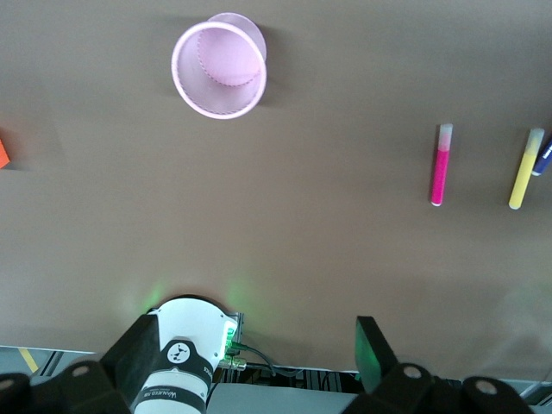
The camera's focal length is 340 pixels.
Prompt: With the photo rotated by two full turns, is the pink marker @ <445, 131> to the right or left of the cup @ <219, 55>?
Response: Right.

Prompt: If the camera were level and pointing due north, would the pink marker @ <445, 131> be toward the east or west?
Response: East.

